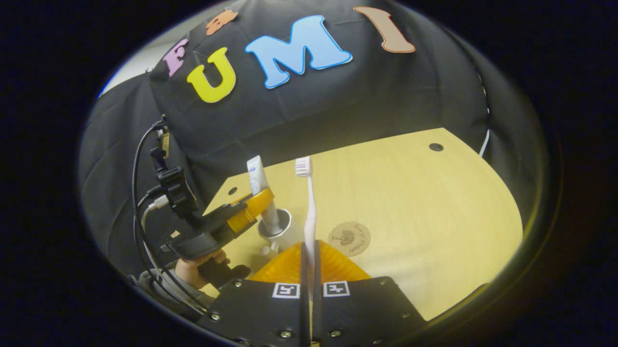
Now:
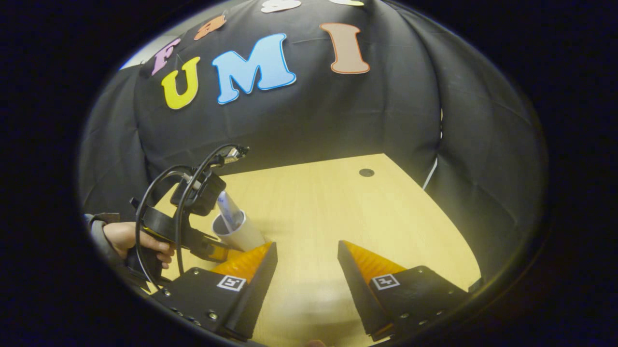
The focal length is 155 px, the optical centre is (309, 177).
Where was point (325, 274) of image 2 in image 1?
[431, 248]
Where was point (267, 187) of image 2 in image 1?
[342, 168]
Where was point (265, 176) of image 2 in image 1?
[334, 157]
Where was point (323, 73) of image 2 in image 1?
[376, 51]
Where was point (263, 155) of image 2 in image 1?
[328, 136]
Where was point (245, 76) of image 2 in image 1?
[292, 57]
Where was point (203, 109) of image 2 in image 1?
[247, 97]
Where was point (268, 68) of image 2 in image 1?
[317, 48]
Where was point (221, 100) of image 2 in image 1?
[269, 84]
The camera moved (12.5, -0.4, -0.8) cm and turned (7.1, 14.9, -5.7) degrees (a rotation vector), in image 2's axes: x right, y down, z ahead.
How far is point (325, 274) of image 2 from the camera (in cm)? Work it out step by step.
Match in image 1: (431, 248)
Lens distortion: too large to triangulate
Depth ~ 22.7 cm
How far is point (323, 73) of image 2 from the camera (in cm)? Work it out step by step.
Match in image 1: (376, 51)
Lens distortion: too large to triangulate
Depth ~ 41.9 cm
